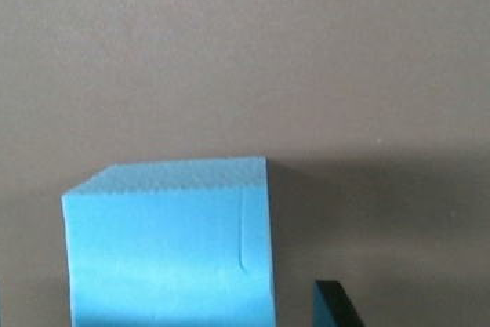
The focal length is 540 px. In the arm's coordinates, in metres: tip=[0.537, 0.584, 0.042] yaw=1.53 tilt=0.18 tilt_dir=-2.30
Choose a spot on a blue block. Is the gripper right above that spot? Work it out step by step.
Blue block: pixel (169, 246)
Where the gripper would land: (160, 291)
Offset right in the image ≈ 0.006 m
Offset up in the image ≈ 0.020 m
Image right, in the arm's axes = (cos(yaw), sin(yaw)) = (cos(1.53), sin(1.53)) = (0.041, 0.999)
Image up, in the arm's axes = (-sin(yaw), cos(yaw)) = (-0.999, 0.041)
Move = offset right * image right + offset up * image up = 0.006 * (0.041, 0.999) + 0.020 * (-0.999, 0.041) = (-0.020, 0.007) m
New position = tip + move = (0.537, 0.584) + (-0.020, 0.007) = (0.517, 0.591) m
Length of the move = sqrt((-0.020)^2 + 0.007^2) = 0.021 m
Lined up (within 0.02 m)? 0.021 >= 0.02, so no
